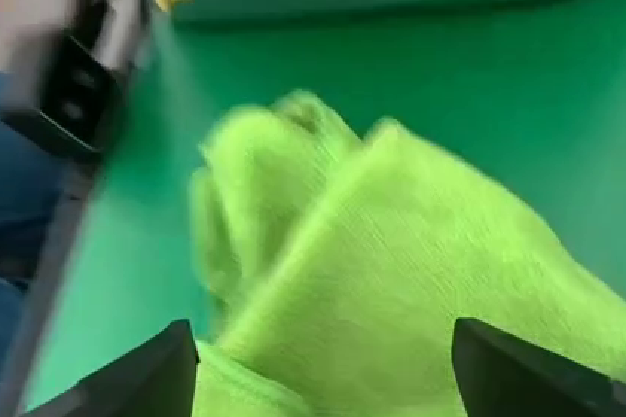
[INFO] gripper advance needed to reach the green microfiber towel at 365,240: 4.2 centimetres
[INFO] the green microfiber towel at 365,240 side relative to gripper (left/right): Right
